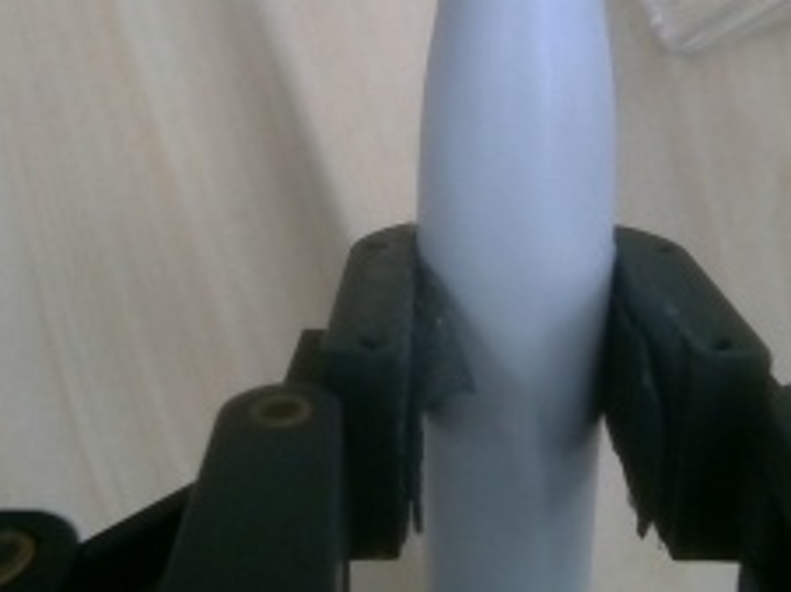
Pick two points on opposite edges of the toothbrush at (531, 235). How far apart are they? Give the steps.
True size ≈ 2.2 cm
Opposite edges: (421, 231), (610, 238)
Size in pixels = √((610 − 421)² + (238 − 231)²) = 189 px
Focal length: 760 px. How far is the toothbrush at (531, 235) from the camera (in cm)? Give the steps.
Depth = focal length × true size / size in pixels = 760 × 2.2 / 189 = 8.8 cm
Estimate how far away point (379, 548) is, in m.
0.073
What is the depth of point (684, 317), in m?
0.077
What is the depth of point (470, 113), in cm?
8.4
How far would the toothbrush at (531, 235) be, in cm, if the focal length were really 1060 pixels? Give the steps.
Depth = focal length × true size / size in pixels = 1060 × 2.2 / 189 = 12.3 cm
